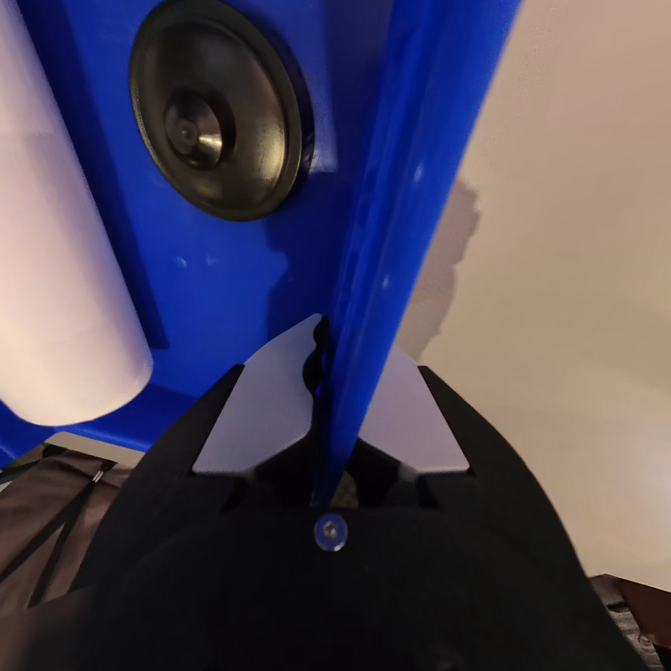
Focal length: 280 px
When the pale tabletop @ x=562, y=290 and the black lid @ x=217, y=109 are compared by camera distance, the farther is the pale tabletop.
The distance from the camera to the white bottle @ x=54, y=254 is 11.9 cm.
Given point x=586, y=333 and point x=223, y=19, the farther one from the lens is point x=586, y=333.
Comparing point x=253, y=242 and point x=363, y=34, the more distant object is point x=253, y=242.
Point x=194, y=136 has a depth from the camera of 9.8 cm.
